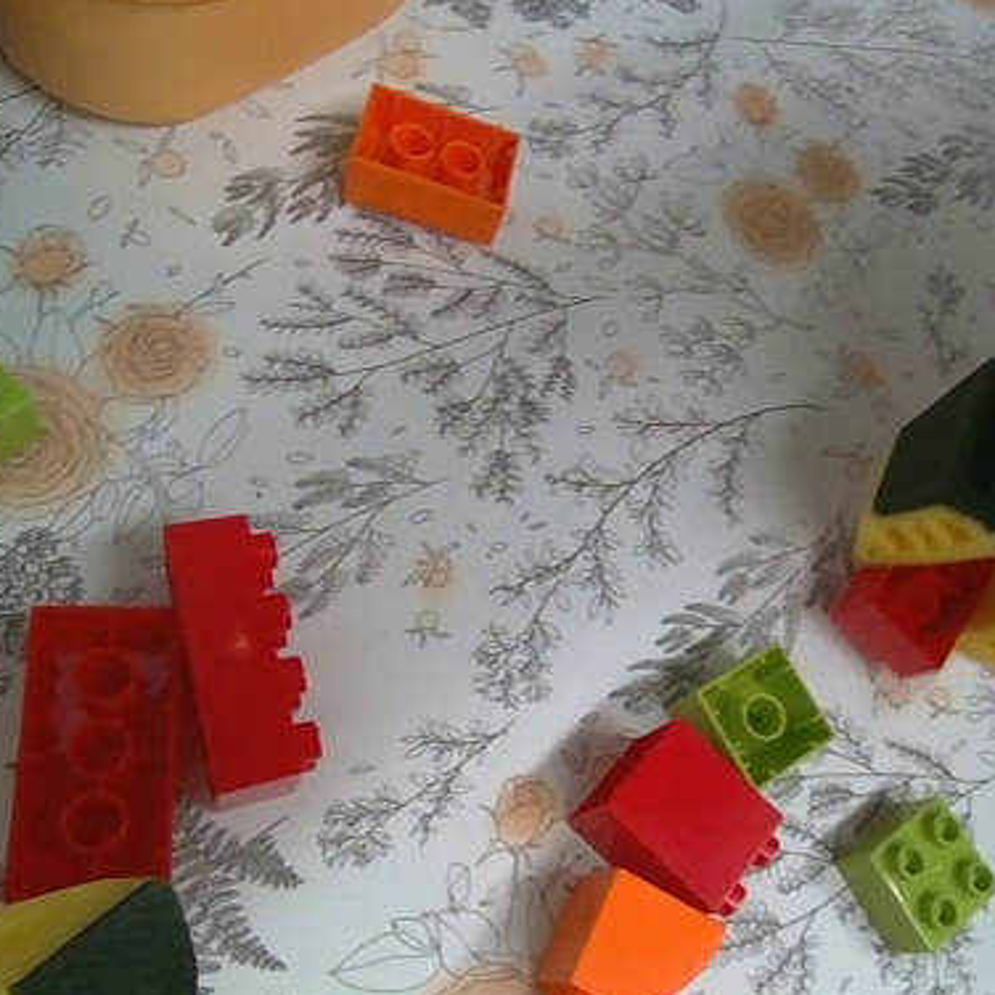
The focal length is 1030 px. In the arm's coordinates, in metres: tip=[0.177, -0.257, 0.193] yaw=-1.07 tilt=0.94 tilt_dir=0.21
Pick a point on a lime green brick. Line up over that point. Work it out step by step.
Lime green brick: pixel (760, 710)
Spot straight below the gripper: (374, 983)
Offset right in the picture: about 0.099 m
Offset up in the picture: about 0.071 m
Picture right, in the arm's axes = (cos(yaw), sin(yaw)) = (cos(-1.07), sin(-1.07)) = (0.480, -0.877)
Picture up, in the arm's axes = (-sin(yaw), cos(yaw)) = (0.877, 0.480)
Move = offset right * picture right + offset up * picture up = 0.099 * (0.480, -0.877) + 0.071 * (0.877, 0.480) = (0.110, -0.053) m
Target = tip + move = (0.177, -0.257) + (0.110, -0.053) = (0.287, -0.310) m
Distance to move = sqrt(0.110^2 + (-0.053)^2) = 0.122 m
Lined up before moving (within 0.02 m)? 0.122 >= 0.02, so no
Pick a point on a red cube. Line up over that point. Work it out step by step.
Red cube: pixel (676, 808)
Spot straight below the gripper: (374, 983)
Offset right in the picture: about 0.066 m
Offset up in the picture: about 0.039 m
Picture right, in the arm's axes = (cos(yaw), sin(yaw)) = (cos(-1.07), sin(-1.07)) = (0.480, -0.877)
Picture up, in the arm's axes = (-sin(yaw), cos(yaw)) = (0.877, 0.480)
Move = offset right * picture right + offset up * picture up = 0.066 * (0.480, -0.877) + 0.039 * (0.877, 0.480) = (0.066, -0.039) m
Target = tip + move = (0.177, -0.257) + (0.066, -0.039) = (0.243, -0.296) m
Distance to move = sqrt(0.066^2 + (-0.039)^2) = 0.077 m
Lined up before moving (within 0.02 m)? 0.077 >= 0.02, so no
